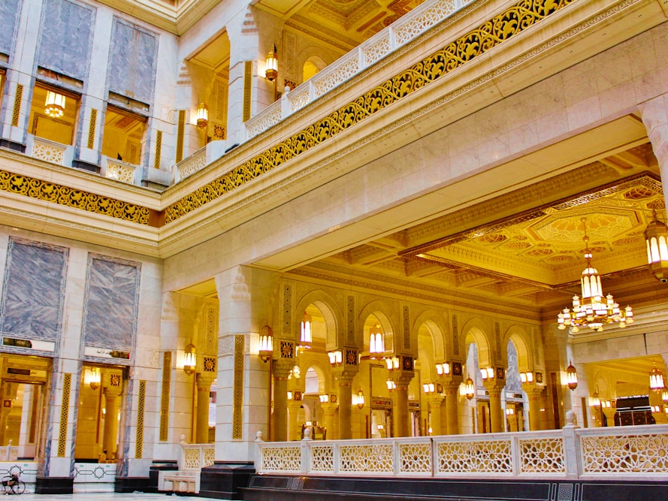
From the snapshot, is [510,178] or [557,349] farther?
[557,349]

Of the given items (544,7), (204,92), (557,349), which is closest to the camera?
(544,7)

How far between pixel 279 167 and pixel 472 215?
2.75 m

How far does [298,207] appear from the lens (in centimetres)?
876

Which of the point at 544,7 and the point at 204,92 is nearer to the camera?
the point at 544,7

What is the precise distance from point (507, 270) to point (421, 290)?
5.16 feet

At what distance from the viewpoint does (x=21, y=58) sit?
10327mm

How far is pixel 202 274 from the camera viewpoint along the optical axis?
410 inches

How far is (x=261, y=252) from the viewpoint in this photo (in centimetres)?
924

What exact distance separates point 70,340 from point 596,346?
11.2 metres

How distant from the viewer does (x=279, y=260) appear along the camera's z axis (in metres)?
9.50

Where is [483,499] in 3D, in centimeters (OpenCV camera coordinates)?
(129, 214, 602)

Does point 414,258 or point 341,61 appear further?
point 414,258

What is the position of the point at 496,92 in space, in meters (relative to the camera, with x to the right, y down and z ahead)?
(1.48, -1.45, 6.39)

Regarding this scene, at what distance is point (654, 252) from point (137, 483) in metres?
7.76

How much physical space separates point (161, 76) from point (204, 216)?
131 inches

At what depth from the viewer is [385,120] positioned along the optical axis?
7.26 meters

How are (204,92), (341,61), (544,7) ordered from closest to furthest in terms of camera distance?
(544,7), (341,61), (204,92)

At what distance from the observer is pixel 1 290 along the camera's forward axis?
382 inches

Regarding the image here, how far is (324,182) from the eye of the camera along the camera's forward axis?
835 cm

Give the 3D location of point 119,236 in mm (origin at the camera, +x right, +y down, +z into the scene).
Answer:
(-3301, -220, 10700)

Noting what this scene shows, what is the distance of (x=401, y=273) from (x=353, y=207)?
4759 mm

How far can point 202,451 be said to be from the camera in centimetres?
984
